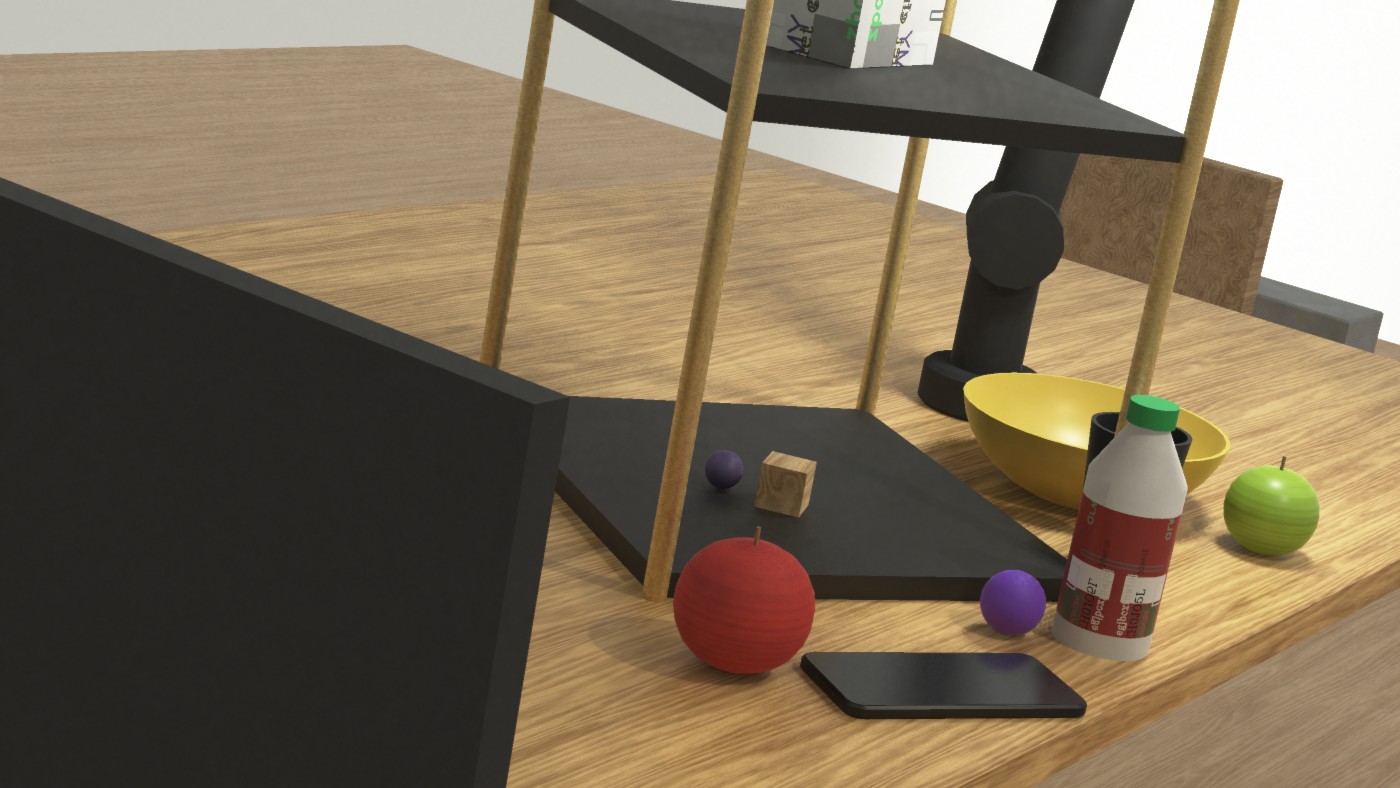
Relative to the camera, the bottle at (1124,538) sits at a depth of 4.9 ft.
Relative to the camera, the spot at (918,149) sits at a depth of 6.0 ft.
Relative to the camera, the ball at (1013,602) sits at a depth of 4.9 ft.
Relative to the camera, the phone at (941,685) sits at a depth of 4.6 ft.
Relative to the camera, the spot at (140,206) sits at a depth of 17.2 ft.
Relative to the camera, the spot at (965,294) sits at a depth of 6.5 ft.
